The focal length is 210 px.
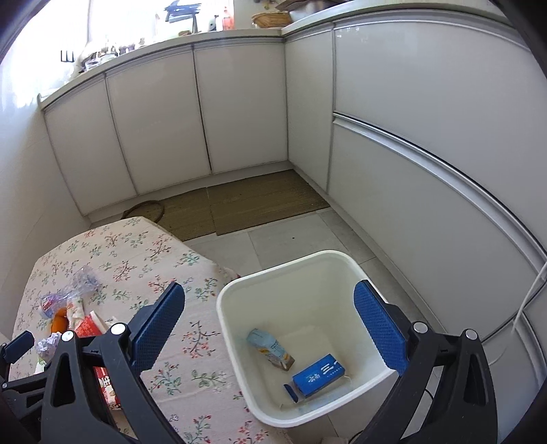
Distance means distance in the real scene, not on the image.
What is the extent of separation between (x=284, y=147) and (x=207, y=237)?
0.599 metres

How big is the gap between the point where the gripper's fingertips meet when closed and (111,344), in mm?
98

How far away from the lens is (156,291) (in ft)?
0.973

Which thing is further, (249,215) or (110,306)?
(249,215)

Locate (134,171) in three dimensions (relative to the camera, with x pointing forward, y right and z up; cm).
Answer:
(83.2, -64.3, 25.9)

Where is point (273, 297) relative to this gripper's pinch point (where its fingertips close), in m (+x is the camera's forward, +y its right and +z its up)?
(0.214, 0.006, -0.084)

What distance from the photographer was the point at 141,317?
2.79 inches

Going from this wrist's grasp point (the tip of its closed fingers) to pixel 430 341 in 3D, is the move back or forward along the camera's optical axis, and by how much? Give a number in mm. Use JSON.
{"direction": "back", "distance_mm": 78}

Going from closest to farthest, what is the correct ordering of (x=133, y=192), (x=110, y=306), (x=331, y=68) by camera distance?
(x=110, y=306), (x=331, y=68), (x=133, y=192)

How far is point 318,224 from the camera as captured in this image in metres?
0.801

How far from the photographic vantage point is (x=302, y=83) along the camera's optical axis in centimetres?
69.8

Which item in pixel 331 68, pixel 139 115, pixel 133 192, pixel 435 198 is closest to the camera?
pixel 435 198

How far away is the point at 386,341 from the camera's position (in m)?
0.067

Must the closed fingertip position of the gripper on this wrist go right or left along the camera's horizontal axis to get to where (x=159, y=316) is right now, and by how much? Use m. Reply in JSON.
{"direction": "left", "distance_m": 0.049}

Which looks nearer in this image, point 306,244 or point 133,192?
point 306,244

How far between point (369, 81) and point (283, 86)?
54.1 centimetres

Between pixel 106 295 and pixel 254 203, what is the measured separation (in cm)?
72.4

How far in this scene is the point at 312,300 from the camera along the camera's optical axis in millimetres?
391

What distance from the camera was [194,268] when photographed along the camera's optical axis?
335mm

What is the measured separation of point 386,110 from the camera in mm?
388

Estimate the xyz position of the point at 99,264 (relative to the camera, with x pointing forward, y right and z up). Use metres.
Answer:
(0.331, -0.354, -0.080)

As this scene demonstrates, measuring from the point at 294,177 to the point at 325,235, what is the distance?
0.442m

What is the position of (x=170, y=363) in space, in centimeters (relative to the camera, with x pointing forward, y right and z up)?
(20.6, -12.7, -17.7)

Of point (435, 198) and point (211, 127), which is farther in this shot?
point (211, 127)

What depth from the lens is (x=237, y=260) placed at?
0.690m

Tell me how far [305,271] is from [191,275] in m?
0.186

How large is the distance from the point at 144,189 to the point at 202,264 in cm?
79.6
